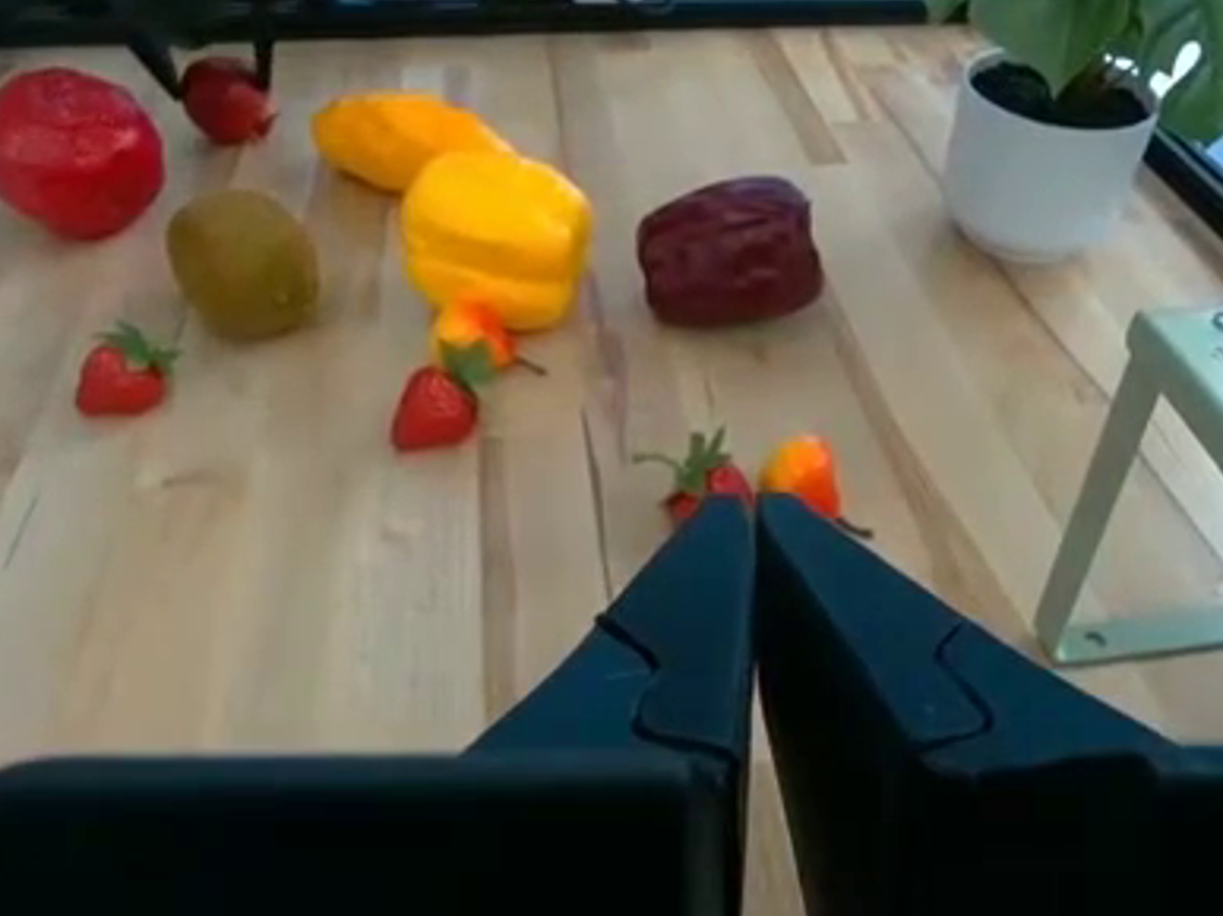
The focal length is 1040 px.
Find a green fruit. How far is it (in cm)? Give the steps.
Position in the image: (241, 247)
Edge pixels: (210, 192), (280, 333)
Span in pixels = √((280 - 210)² + (333 - 192)²) = 157 px
Actual span ≈ 7.0 cm
Distance = focal length × actual span / span in pixels = 1040 × 7.0 / 157 = 46.4 cm
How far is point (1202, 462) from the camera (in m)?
0.427
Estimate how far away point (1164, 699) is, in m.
0.340
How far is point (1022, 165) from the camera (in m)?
0.489
